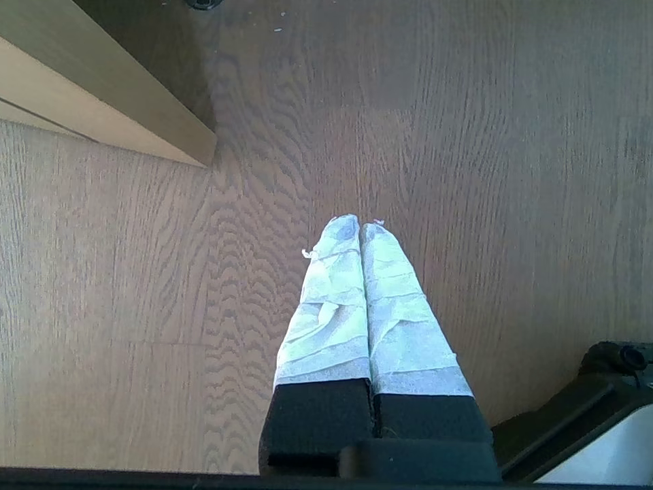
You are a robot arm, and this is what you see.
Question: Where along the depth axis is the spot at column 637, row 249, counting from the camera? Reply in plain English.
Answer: Around 594 millimetres.

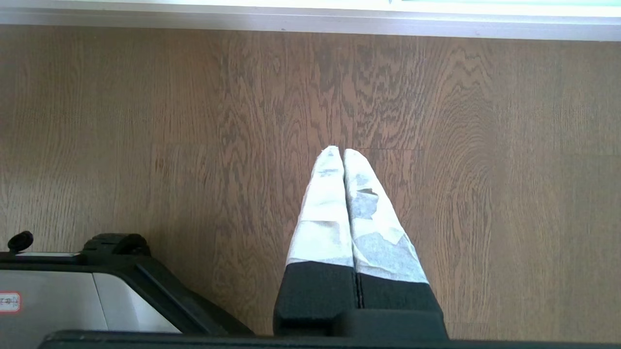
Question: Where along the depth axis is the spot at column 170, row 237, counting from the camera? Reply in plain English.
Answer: Around 600 millimetres.

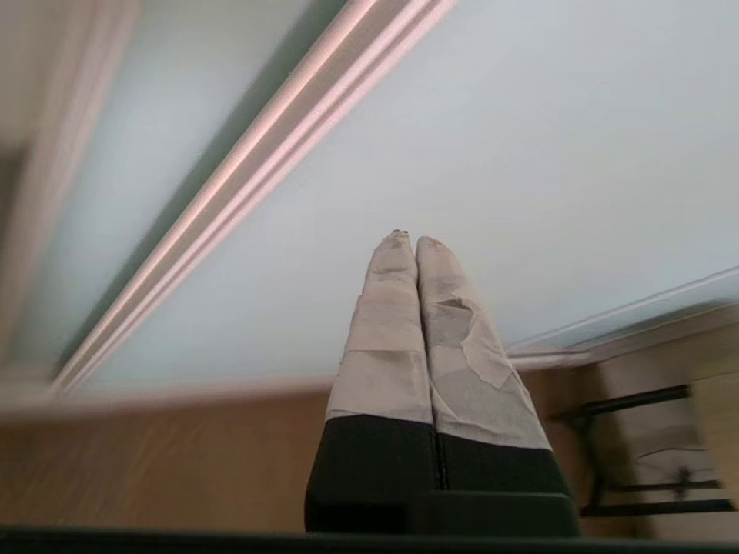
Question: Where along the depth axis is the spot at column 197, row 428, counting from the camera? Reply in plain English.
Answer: Around 884 millimetres.

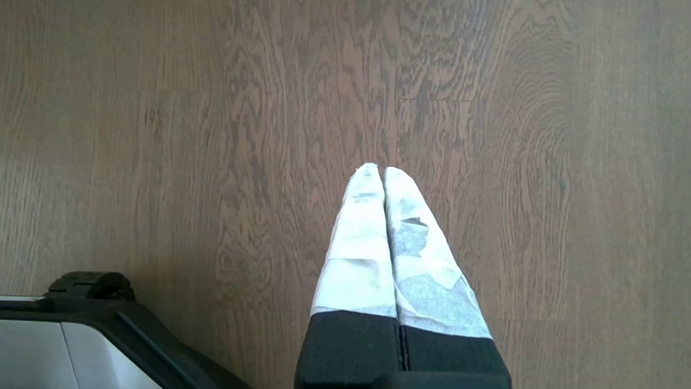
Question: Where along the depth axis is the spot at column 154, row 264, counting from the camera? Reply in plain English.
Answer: Around 597 millimetres.

